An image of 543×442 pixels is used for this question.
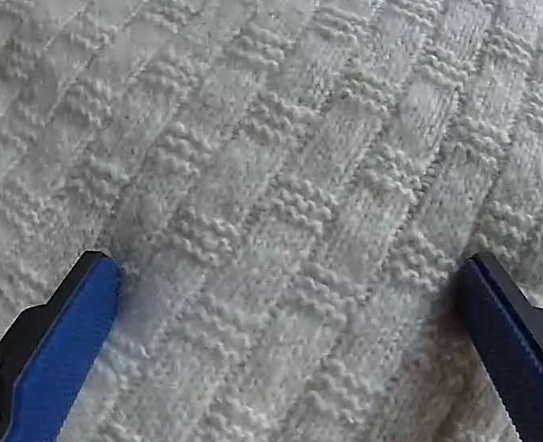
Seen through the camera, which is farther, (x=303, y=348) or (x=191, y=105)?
(x=191, y=105)

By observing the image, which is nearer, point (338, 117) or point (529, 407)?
point (529, 407)

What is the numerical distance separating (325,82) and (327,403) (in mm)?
87

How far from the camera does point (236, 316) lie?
11.9cm

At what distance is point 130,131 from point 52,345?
0.07 meters

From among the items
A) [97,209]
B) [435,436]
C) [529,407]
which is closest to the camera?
[529,407]

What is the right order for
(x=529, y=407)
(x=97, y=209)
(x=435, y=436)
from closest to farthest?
(x=529, y=407) < (x=435, y=436) < (x=97, y=209)

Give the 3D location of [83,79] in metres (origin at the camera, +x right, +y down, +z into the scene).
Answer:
(-0.059, -0.042, 0.141)

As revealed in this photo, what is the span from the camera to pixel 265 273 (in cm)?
12.2

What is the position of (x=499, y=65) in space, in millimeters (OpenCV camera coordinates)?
(71, -46, 137)

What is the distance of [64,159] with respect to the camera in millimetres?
134

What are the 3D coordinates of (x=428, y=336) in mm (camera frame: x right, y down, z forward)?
(38, 29, 115)

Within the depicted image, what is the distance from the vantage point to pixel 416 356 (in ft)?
0.37

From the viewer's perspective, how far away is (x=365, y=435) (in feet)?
0.36

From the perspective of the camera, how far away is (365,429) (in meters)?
0.11

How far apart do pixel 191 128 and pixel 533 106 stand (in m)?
0.10

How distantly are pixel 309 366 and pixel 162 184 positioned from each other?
0.06 meters

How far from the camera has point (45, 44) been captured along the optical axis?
0.15 metres

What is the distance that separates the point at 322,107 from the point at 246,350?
0.07m

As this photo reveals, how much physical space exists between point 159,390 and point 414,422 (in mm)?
61

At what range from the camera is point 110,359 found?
11.7 cm

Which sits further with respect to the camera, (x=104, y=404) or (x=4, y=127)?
(x=4, y=127)

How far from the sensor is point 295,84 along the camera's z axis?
5.41 inches
